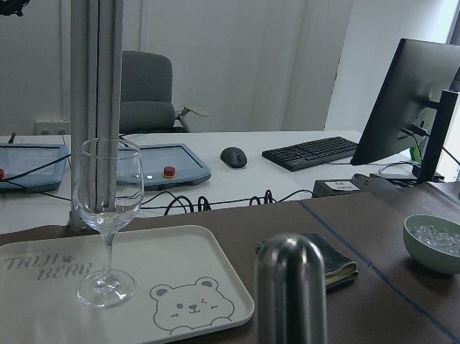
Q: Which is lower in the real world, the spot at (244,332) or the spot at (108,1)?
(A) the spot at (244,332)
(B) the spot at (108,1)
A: A
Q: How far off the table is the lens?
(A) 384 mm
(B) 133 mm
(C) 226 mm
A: A
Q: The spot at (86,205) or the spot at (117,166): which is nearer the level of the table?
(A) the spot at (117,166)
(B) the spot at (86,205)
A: B
